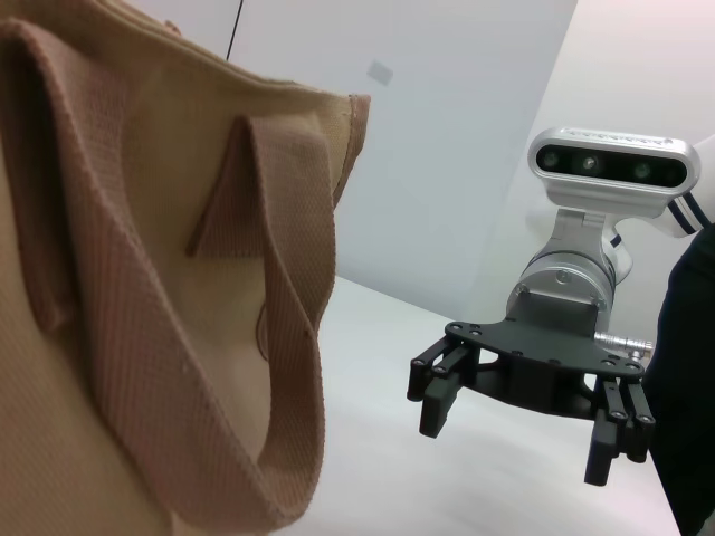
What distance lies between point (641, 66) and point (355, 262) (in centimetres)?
84.7

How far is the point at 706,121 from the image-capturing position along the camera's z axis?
141.1 cm

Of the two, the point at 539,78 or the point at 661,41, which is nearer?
the point at 539,78

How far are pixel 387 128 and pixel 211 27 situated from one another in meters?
0.256

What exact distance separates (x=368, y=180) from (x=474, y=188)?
0.142m

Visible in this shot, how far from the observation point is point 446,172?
90.1 cm

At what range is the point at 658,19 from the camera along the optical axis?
1381mm

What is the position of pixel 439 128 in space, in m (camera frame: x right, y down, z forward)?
(0.116, -0.186, 0.889)

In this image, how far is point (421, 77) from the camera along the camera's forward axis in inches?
34.57

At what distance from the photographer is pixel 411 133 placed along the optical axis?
2.940 ft

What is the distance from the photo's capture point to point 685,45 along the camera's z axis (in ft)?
4.543

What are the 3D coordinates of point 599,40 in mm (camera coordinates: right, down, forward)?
(509, -472, 1405)

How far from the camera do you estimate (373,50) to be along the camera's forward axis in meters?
0.882

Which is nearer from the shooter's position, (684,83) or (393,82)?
(393,82)

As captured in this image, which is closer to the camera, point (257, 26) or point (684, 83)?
point (257, 26)

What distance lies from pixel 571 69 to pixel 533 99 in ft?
2.098

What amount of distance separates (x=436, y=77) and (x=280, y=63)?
20.5 cm

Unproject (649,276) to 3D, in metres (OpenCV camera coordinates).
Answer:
(0.657, 0.012, 1.507)

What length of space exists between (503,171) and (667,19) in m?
0.757

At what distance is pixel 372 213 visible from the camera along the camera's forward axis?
0.932m

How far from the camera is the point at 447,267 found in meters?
0.928
